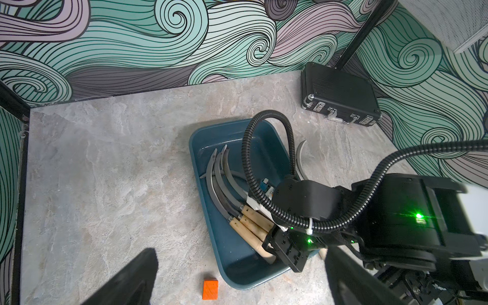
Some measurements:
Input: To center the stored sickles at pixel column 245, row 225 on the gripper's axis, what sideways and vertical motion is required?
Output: 1.0 centimetres right, then 24.3 centimetres down.
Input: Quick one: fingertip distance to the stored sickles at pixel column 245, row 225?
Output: Approx. 33.8 centimetres.
